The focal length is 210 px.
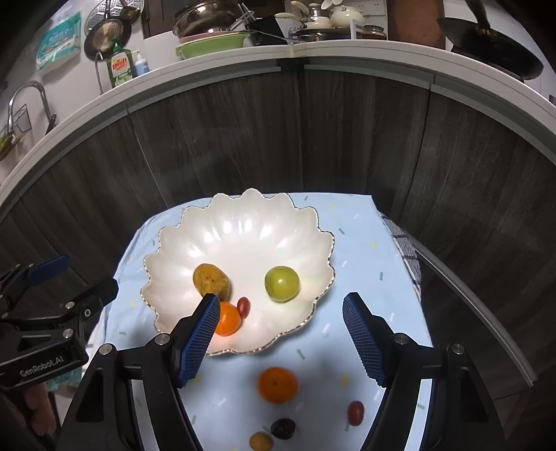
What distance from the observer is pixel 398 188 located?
39.0 cm

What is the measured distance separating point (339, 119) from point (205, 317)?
0.50 m

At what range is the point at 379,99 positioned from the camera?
1.035ft

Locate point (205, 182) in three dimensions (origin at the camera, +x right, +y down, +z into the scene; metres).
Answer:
(-0.205, -0.153, 0.550)

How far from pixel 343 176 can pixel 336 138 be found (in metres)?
0.10

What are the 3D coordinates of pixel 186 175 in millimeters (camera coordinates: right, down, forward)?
(-246, -163, 507)

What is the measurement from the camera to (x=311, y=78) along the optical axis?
0.43 metres

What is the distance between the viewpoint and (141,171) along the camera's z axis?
427 mm

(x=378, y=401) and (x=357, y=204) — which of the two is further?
(x=357, y=204)

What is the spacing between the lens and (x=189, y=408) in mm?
193

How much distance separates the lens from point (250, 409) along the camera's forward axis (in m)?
0.20

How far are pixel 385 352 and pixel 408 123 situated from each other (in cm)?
38.6

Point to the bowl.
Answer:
(195, 222)

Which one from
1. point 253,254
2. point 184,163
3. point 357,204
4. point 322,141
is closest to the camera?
point 253,254

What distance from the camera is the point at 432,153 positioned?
28.1 centimetres

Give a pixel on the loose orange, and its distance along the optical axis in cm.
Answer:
(277,385), 19.1 cm

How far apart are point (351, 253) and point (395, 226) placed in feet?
0.41

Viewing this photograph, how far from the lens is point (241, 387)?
0.713 ft

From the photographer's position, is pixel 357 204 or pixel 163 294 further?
pixel 357 204
